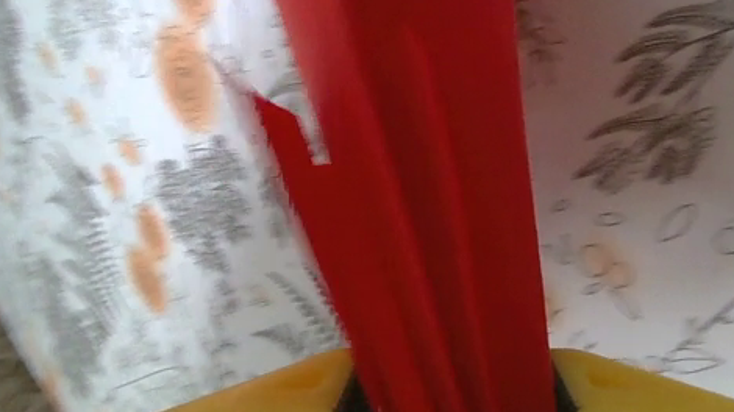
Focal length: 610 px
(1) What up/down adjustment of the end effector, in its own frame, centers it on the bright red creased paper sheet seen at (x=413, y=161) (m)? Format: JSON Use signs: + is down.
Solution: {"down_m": -0.037}
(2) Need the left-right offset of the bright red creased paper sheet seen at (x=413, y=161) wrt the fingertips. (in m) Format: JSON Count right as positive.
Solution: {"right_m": -0.006}
